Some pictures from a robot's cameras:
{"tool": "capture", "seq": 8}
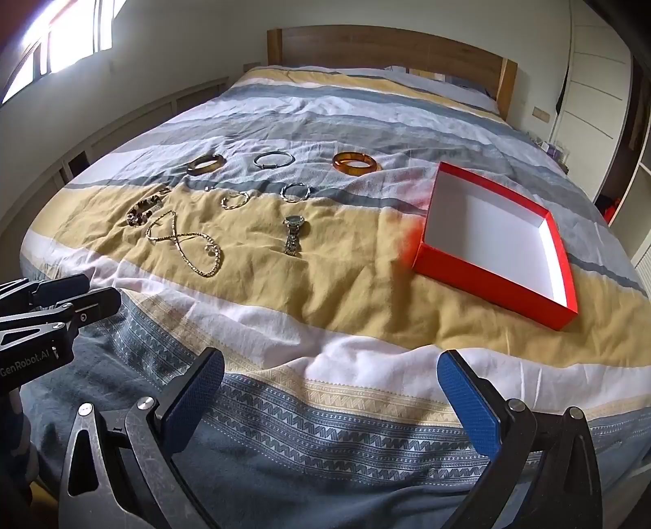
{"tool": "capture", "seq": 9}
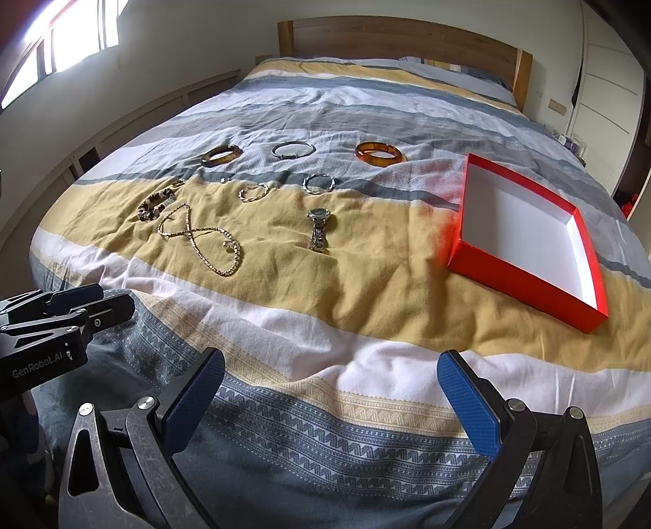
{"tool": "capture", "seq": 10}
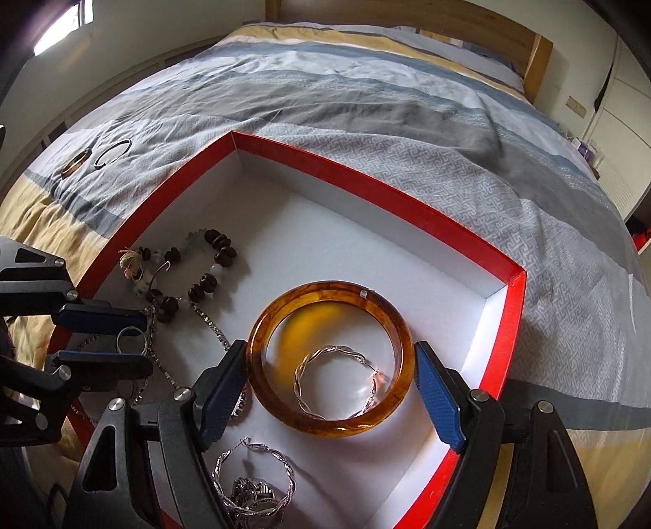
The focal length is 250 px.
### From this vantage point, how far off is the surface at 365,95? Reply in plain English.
Estimated at 11.4 in.

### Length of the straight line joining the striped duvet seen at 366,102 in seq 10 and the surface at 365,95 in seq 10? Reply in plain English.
Estimated: 1.5 in.

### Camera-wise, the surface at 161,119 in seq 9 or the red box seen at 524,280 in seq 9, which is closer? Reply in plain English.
Should be the red box seen at 524,280 in seq 9.

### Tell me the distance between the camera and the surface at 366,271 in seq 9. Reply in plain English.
That's 8.1 in.

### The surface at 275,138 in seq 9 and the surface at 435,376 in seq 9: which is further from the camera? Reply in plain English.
The surface at 275,138 in seq 9, by depth.

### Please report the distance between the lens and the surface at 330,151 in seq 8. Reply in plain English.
Depth: 16.4 in.

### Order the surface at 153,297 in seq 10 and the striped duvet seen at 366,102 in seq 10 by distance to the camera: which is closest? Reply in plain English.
The surface at 153,297 in seq 10 is the nearer one.

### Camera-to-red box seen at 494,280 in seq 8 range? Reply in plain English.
Estimated at 7.7 in.

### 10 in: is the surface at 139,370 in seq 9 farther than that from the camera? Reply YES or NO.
NO.

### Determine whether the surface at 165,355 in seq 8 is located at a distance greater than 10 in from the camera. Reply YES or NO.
NO.

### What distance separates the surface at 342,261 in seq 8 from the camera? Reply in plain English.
It's roughly 9.1 in from the lens.

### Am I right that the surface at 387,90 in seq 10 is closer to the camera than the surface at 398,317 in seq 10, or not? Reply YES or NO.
NO.

